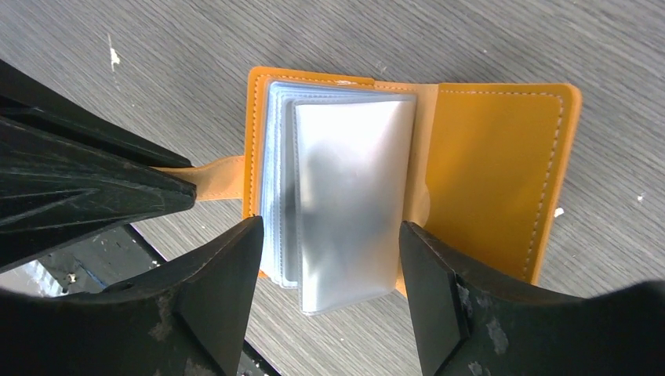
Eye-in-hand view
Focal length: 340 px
**Question:** need to line the fingers up with the orange-tan bifold card holder seen at [375, 154], which way, left or right?
A. left B. right
**Answer:** B.

**Question:** At what distance from the camera does the orange-tan bifold card holder seen at [375, 154] appear?
A. 6 in B. 9 in
**Answer:** A.

